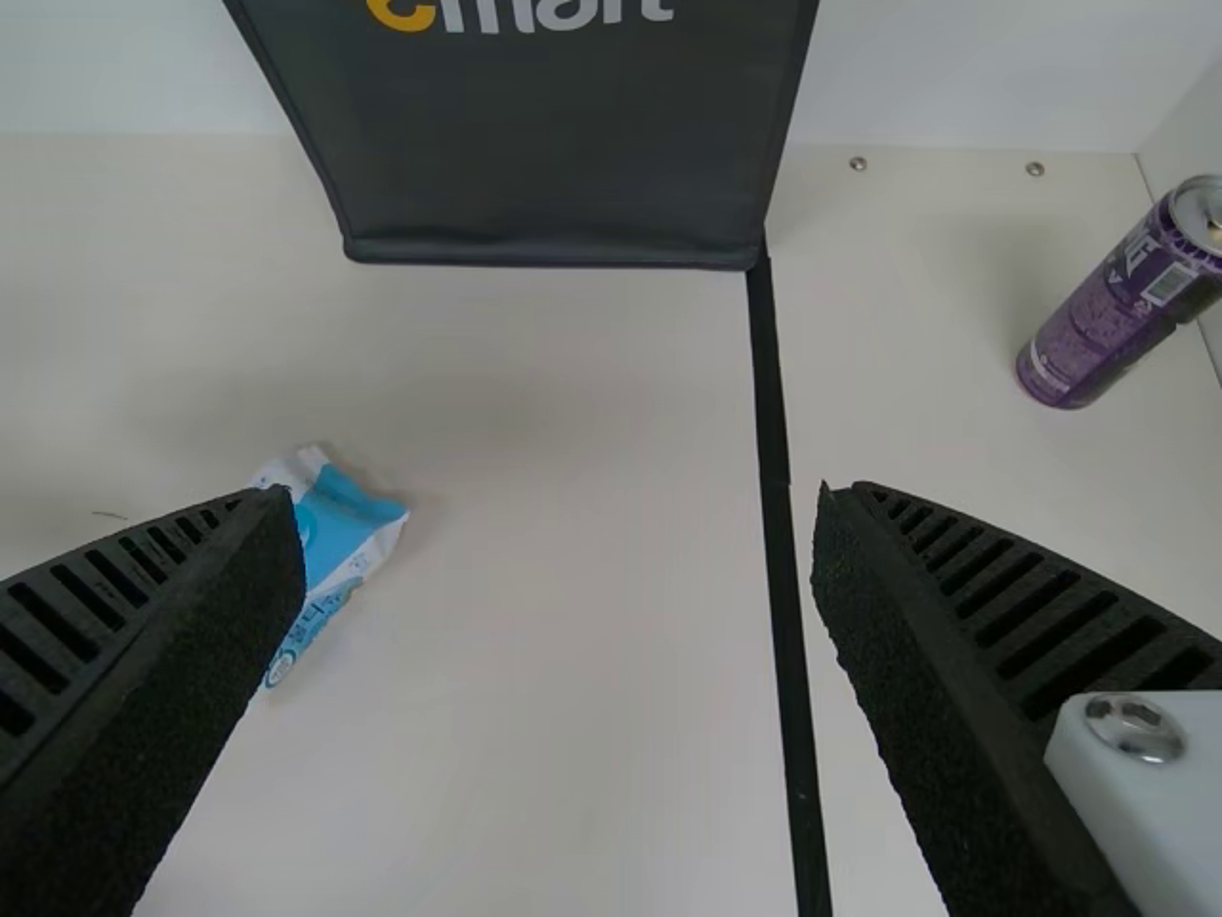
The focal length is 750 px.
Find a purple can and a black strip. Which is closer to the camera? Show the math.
Purple can: at (1159, 277), depth ~ 38.5 cm
Black strip: at (766, 348), depth ~ 51.4 cm
Depths: 38.5 < 51.4
Closer: purple can
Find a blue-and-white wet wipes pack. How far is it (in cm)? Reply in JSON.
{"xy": [350, 526], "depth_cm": 40.9}
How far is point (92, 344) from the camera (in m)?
0.51
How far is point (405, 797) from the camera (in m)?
0.39
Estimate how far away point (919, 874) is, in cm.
38.0
